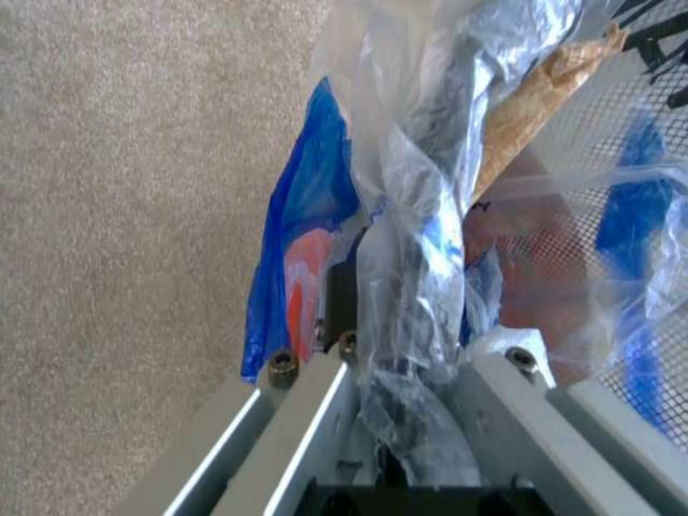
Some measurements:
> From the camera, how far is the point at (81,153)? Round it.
31 centimetres
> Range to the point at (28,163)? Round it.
29 centimetres
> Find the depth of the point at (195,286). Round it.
34 centimetres
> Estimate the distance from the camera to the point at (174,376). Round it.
32 centimetres
